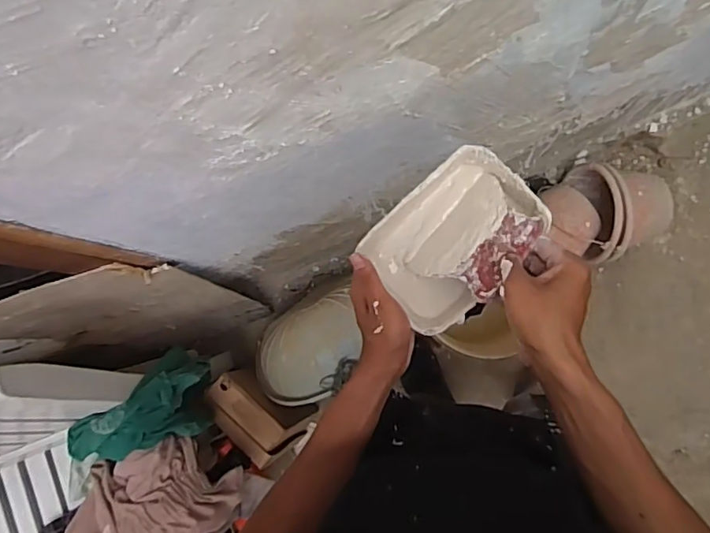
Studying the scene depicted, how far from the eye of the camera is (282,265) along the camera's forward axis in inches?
61.35

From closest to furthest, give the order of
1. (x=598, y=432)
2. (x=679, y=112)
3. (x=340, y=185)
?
(x=598, y=432) → (x=340, y=185) → (x=679, y=112)

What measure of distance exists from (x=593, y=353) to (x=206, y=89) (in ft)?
4.494

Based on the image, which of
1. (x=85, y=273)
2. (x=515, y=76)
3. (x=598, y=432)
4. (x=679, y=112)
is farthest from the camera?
(x=679, y=112)

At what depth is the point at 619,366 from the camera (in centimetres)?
150.3

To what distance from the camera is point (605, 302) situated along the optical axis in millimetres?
1533

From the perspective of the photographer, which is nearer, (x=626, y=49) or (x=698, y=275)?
(x=626, y=49)

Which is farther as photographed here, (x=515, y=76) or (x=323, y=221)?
(x=323, y=221)

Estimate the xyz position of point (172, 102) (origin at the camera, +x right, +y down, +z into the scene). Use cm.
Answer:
(-17.0, -15.2, 51.3)

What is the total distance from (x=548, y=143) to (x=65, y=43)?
108.7 cm

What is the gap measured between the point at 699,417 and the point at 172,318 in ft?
4.689

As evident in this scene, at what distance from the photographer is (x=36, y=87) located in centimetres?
43.1

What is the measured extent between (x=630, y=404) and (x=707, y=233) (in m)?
0.514

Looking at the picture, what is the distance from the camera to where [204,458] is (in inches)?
46.47

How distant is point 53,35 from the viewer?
0.382 meters

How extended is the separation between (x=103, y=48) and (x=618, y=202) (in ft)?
3.902

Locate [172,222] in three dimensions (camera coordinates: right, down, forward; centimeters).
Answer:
(-27.3, -6.6, 82.7)

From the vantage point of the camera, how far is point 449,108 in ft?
2.625

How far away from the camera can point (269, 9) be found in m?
0.434

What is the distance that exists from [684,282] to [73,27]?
156.7 centimetres

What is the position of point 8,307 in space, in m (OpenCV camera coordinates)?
(-0.590, 0.070, 0.944)

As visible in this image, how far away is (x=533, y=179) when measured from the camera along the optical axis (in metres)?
1.493

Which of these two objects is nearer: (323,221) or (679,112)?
(323,221)
